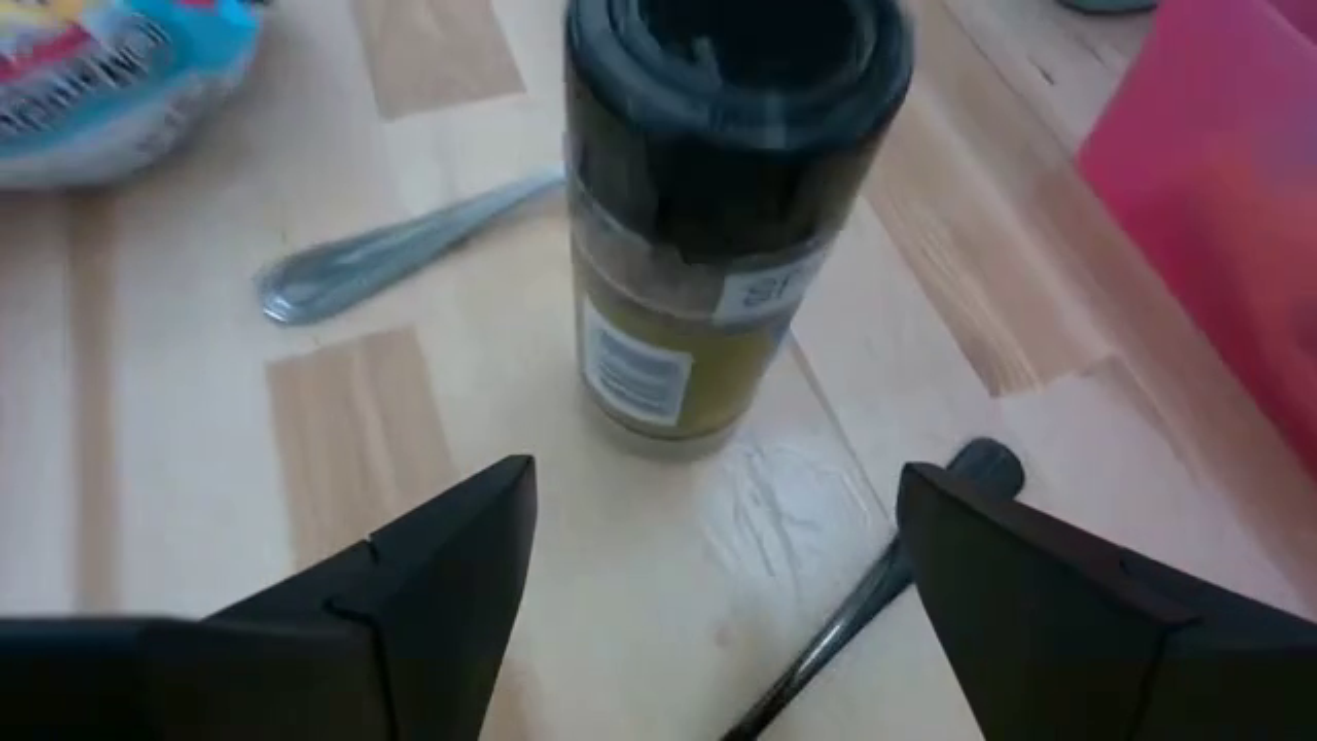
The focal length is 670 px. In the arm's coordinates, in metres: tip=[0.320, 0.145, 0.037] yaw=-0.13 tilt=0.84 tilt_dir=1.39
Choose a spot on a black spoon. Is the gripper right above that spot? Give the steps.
Black spoon: at (865, 600)
Spot straight below the gripper: (693, 554)
Gap right in the picture ~ 0.040 m
Gap up in the picture ~ -0.010 m
Picture right, in the arm's axes = (cos(yaw), sin(yaw)) = (cos(-0.13), sin(-0.13)) = (0.992, -0.130)
Picture up, in the arm's axes = (-sin(yaw), cos(yaw)) = (0.130, 0.992)
Move = gap right * picture right + gap up * picture up = 0.040 * (0.992, -0.130) + (-0.010) * (0.130, 0.992) = (0.038, -0.015) m
New position = tip + move = (0.320, 0.145) + (0.038, -0.015) = (0.358, 0.130) m
Distance to move = sqrt(0.038**2 + (-0.015)**2) = 0.041 m
Lined up (within 0.02 m)? 0.041 >= 0.02, so no
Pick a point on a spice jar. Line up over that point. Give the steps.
Spice jar: at (725, 215)
Spot straight below the gripper: (693, 554)
Gap right in the picture ~ -0.005 m (measured parallel to the ground, though from here the point appears right of the landing spot)
Gap up in the picture ~ 0.022 m
Picture right, in the arm's axes = (cos(yaw), sin(yaw)) = (cos(-0.13), sin(-0.13)) = (0.992, -0.130)
Picture up, in the arm's axes = (-sin(yaw), cos(yaw)) = (0.130, 0.992)
Move = gap right * picture right + gap up * picture up = -0.005 * (0.992, -0.130) + 0.022 * (0.130, 0.992) = (-0.002, 0.022) m
New position = tip + move = (0.320, 0.145) + (-0.002, 0.022) = (0.318, 0.167) m
Distance to move = sqrt((-0.002)**2 + 0.022**2) = 0.022 m
Already lined up (within 0.02 m)? 0.022 >= 0.02, so no
